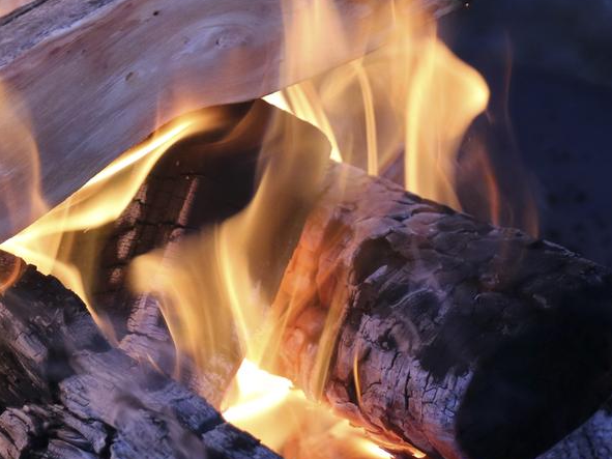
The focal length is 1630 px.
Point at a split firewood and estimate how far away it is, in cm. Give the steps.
Pixel: (385, 295)
Edges: (145, 183), (605, 399)
Span in the image = sqrt((605 - 145)^2 + (399 - 183)^2) = 508 px
True span: about 21.2 cm
Depth = focal length * true span / span in the image = 1630 * 21.2 / 508 = 68.0 cm
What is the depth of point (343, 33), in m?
0.702
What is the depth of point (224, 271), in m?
0.711
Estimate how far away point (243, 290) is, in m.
0.715
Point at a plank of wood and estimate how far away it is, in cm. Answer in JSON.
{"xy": [117, 64], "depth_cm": 65.6}
